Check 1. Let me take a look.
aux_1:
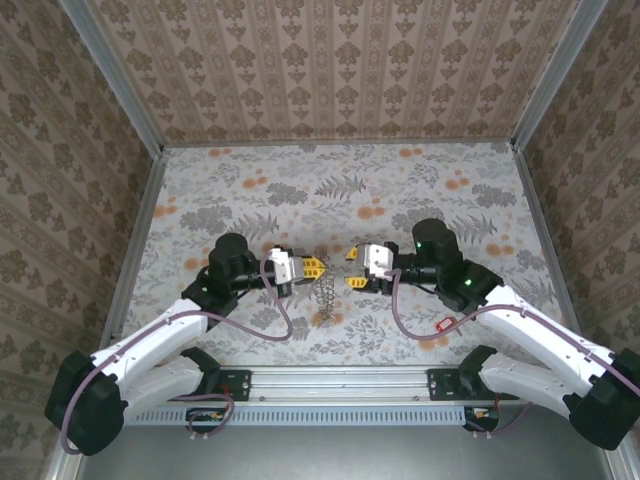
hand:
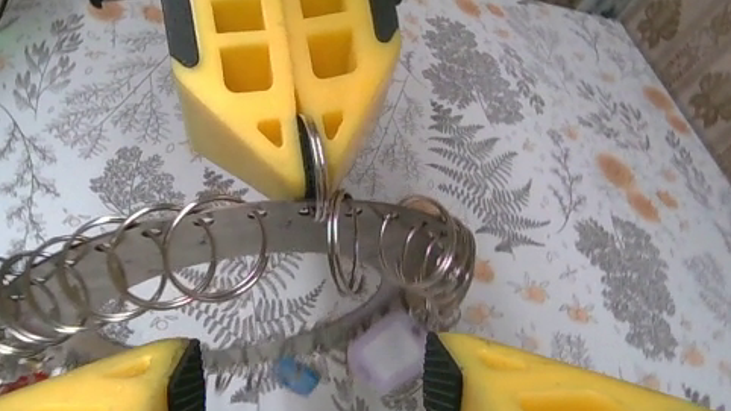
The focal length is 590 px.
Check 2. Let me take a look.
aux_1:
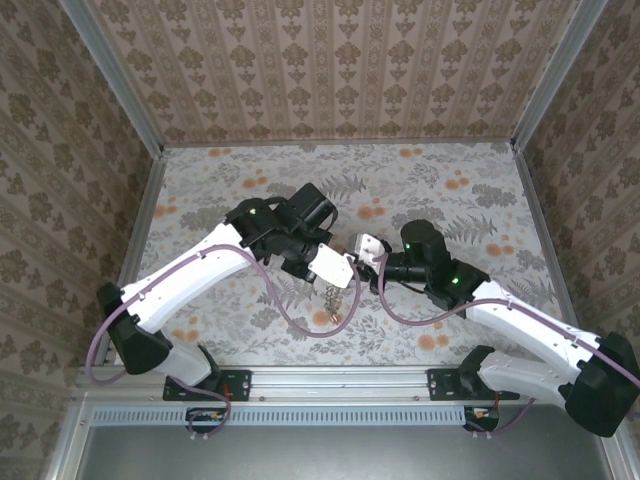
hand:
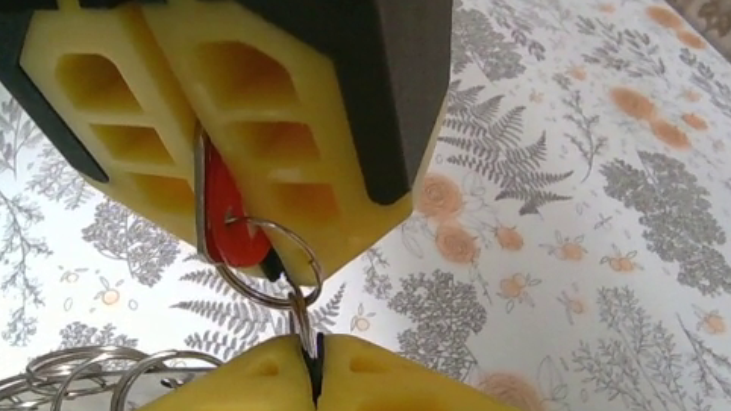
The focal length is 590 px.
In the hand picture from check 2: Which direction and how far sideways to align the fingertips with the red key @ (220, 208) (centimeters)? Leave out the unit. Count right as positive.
-1.4
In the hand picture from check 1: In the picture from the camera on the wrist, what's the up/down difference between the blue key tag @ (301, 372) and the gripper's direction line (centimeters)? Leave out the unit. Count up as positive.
-19.0
